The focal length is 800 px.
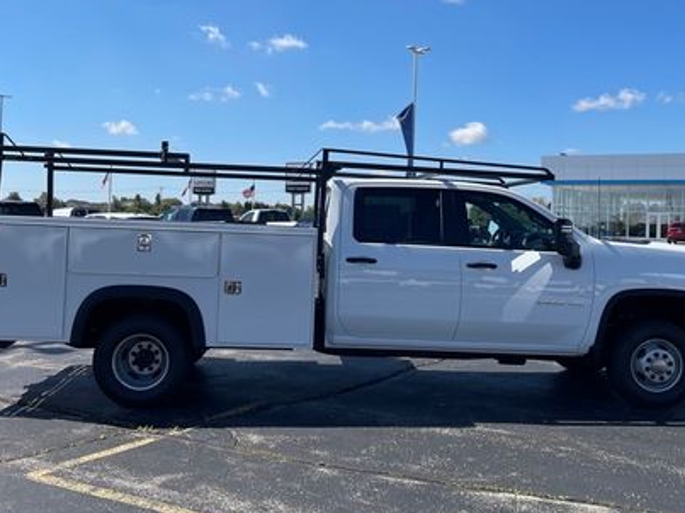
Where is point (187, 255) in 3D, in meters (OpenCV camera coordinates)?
(-1.30, -0.01, 6.71)

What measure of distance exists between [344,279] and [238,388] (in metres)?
1.80

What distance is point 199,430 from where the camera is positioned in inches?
251

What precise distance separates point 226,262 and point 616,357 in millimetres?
3511

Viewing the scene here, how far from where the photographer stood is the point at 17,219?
261 inches

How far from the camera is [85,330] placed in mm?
6899

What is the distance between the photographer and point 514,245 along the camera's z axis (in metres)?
7.03

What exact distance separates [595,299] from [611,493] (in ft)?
7.35

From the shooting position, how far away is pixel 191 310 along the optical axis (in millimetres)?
6745

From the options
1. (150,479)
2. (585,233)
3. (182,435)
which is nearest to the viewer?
(150,479)

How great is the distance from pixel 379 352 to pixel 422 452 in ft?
4.47

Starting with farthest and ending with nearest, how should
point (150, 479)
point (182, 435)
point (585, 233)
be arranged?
point (585, 233)
point (182, 435)
point (150, 479)

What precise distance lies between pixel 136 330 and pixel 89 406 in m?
0.86

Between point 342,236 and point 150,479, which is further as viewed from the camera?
point 342,236

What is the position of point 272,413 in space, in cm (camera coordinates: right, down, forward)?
(-60, 134, 694)

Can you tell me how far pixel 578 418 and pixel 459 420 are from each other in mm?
1061

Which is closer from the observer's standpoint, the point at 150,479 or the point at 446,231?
the point at 150,479

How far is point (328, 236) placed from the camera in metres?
7.19

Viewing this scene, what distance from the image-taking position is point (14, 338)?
678cm

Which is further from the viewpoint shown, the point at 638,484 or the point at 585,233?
the point at 585,233

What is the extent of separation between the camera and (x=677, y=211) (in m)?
60.5

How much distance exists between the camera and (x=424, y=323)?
6930mm

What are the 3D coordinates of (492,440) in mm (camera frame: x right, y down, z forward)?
(1153, 1415, 6234)
